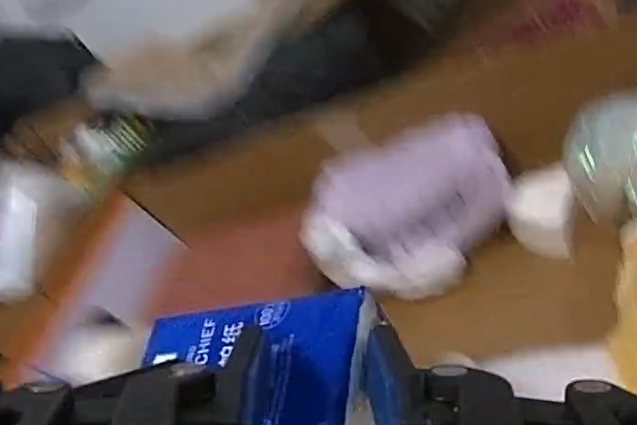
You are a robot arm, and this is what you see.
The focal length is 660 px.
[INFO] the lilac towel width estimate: 7.7 cm
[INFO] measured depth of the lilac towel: 29.2 cm
